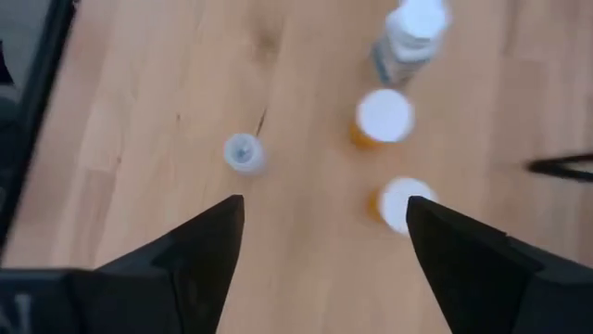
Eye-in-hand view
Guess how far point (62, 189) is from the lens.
31.0 cm.
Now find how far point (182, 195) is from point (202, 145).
5.5 cm.
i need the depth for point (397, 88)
32.1 cm.
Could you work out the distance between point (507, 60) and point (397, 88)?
12.8 cm.
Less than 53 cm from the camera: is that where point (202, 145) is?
Yep.
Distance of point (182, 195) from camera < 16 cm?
Nope.
